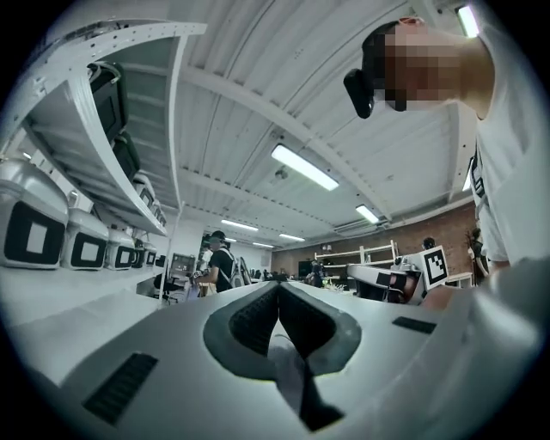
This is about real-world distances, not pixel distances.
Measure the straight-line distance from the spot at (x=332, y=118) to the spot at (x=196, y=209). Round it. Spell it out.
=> Four hundred forty-four centimetres
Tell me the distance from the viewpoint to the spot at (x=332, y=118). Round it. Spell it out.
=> One hundred thirty centimetres
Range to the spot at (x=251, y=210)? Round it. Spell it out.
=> Three hundred ninety-four centimetres
